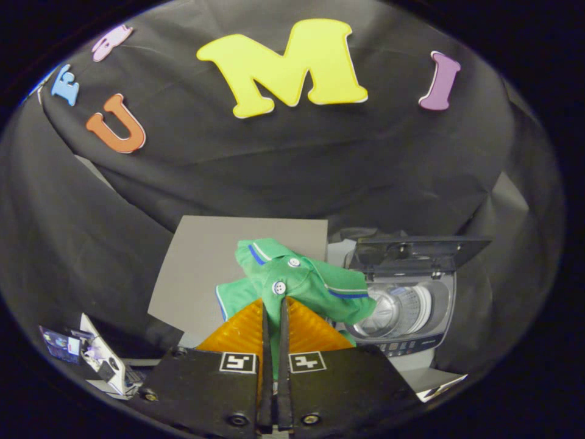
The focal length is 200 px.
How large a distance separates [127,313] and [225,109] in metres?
1.227

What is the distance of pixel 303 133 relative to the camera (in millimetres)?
535

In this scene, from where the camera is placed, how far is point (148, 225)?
0.868 m

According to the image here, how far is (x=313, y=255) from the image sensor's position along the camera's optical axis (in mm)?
348

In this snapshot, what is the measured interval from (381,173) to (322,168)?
0.238 metres

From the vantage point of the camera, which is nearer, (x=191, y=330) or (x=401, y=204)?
(x=191, y=330)

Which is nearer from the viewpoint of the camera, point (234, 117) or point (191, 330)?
point (191, 330)

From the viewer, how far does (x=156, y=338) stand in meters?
0.775

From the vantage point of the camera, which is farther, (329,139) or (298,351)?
(329,139)

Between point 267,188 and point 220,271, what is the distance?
0.531m

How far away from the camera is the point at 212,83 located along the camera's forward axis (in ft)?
1.137

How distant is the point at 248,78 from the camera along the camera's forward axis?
0.338 m

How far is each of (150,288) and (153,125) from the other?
94.8 cm

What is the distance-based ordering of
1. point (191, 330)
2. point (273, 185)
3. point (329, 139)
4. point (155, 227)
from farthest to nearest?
point (155, 227)
point (273, 185)
point (329, 139)
point (191, 330)

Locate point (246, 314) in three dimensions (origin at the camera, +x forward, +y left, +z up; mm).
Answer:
(110, 28, -70)

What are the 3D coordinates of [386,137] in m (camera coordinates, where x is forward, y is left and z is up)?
(0.525, -0.308, 0.300)

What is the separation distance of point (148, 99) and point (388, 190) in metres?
0.996

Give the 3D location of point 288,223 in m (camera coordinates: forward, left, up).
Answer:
(0.402, 0.008, -0.009)

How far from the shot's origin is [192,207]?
2.975 ft

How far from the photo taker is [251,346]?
75 millimetres

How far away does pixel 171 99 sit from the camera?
37.5 centimetres

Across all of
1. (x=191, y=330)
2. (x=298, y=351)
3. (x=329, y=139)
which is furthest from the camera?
(x=329, y=139)

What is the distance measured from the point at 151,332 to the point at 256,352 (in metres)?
1.305
